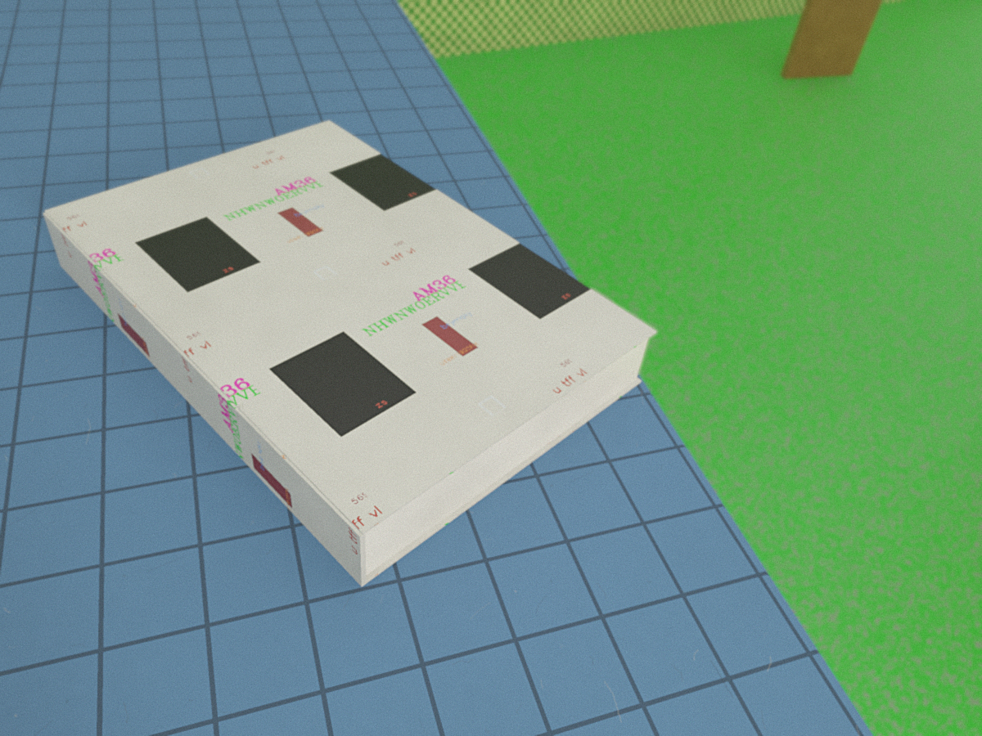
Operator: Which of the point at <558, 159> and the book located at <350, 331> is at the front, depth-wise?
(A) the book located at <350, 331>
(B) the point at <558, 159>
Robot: (A) the book located at <350, 331>
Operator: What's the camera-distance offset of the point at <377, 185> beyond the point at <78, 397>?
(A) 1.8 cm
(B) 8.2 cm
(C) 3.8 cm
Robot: (B) 8.2 cm
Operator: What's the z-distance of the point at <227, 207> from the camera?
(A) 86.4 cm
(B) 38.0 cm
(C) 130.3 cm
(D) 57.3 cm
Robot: (B) 38.0 cm
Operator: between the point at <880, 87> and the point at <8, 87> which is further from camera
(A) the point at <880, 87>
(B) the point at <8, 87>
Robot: (A) the point at <880, 87>
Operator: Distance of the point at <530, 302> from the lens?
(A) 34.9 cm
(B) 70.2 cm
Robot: (A) 34.9 cm
